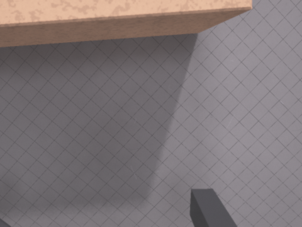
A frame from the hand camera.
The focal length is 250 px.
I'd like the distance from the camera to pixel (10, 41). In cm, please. 12 cm
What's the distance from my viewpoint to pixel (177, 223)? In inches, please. 7 in
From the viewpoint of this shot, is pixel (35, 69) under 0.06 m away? No
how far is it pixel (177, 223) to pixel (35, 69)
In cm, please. 14 cm
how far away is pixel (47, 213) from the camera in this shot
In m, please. 0.17 m
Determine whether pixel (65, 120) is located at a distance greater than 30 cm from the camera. No
